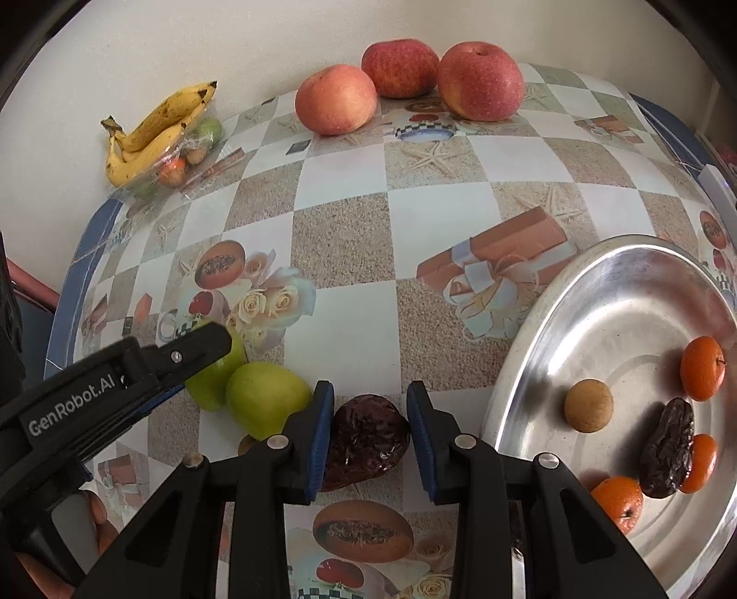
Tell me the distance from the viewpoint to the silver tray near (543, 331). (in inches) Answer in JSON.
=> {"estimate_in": 3.9}
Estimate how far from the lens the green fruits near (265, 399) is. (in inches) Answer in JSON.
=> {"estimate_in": 4.5}
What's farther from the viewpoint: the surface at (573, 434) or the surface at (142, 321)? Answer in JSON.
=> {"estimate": "surface at (142, 321)"}
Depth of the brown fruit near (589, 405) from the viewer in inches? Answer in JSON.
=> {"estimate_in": 3.6}
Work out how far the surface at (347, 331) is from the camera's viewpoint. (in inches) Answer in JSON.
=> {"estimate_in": 6.0}
